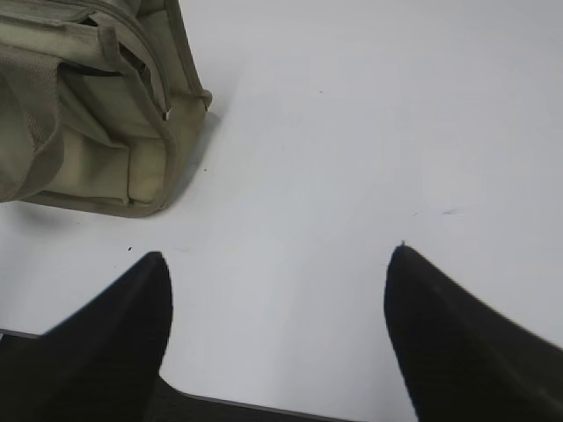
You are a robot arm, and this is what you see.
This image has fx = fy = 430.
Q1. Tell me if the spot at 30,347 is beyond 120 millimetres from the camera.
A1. Nope.

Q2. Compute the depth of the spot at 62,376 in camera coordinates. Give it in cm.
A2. The spot at 62,376 sits about 6.6 centimetres away.

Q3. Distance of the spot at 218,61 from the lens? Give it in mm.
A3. Around 431 millimetres.

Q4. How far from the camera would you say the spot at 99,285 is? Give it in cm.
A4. 30.0 centimetres.

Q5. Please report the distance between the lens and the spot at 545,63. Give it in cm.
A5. The depth is 40.9 centimetres.

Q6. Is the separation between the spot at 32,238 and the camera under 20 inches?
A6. Yep.

